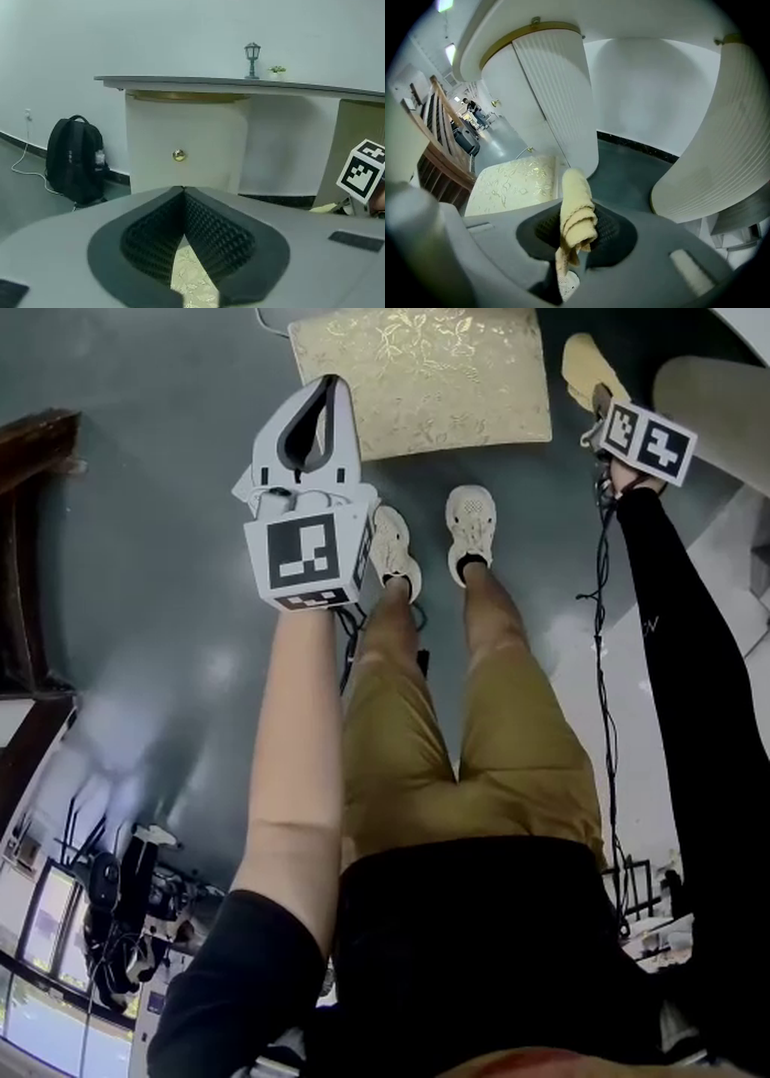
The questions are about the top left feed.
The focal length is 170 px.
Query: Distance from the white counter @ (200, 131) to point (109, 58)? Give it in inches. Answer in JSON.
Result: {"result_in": 33.3}
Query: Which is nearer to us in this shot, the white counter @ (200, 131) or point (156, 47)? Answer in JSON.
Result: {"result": "white counter @ (200, 131)"}
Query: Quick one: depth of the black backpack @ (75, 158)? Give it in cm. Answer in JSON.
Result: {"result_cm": 84.8}
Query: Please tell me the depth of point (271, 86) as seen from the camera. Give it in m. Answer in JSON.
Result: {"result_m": 0.270}
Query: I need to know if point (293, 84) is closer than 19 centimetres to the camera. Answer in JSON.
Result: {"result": false}
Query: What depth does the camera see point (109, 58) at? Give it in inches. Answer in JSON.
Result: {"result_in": 31.7}
